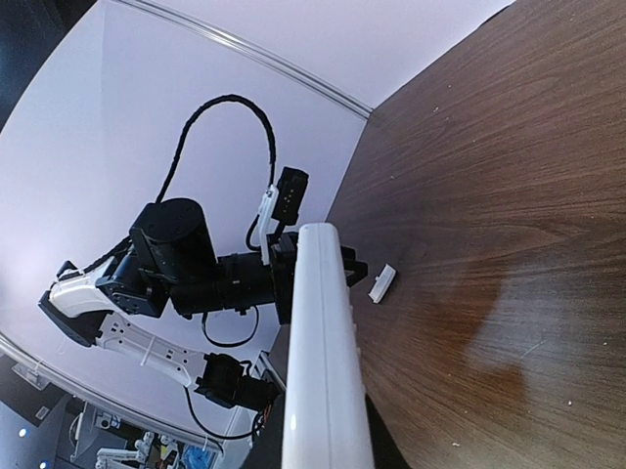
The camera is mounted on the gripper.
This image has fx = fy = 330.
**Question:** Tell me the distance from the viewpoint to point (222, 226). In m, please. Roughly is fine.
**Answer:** 0.78 m

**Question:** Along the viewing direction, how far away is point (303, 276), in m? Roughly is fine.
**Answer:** 0.10 m

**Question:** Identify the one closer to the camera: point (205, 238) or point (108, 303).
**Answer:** point (205, 238)

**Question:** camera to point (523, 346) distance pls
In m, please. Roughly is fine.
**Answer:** 0.20 m

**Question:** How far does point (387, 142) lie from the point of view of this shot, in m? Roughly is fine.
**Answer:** 0.66 m

